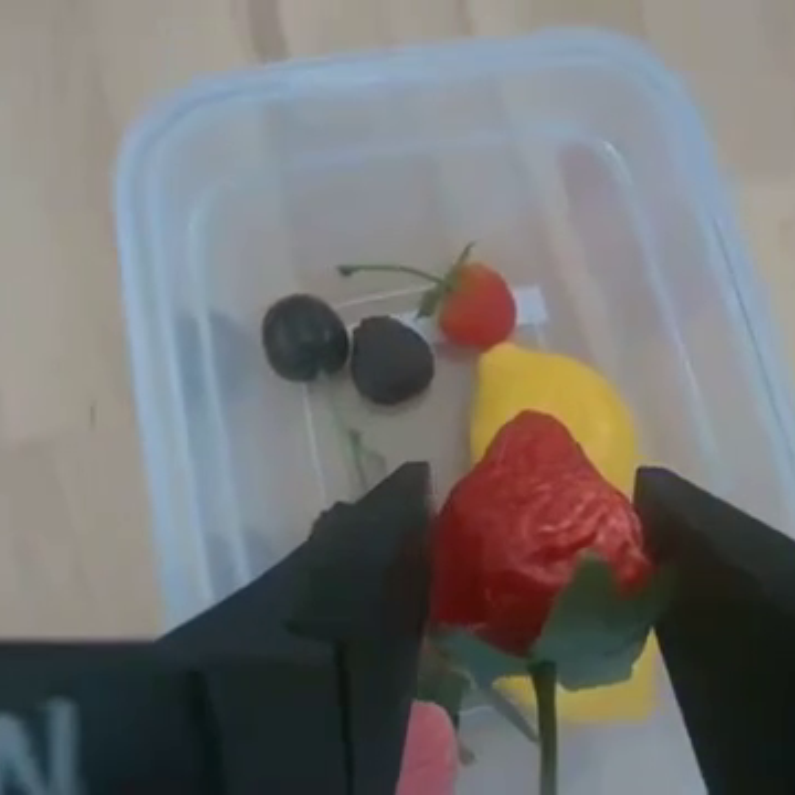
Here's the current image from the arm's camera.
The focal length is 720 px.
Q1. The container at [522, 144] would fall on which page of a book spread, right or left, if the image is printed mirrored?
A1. Left.

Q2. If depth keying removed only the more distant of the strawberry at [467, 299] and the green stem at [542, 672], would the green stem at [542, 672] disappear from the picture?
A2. No.

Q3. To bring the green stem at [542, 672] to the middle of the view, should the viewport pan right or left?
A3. Right.

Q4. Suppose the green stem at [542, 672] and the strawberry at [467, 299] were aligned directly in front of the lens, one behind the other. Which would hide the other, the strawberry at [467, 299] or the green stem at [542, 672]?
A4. The green stem.

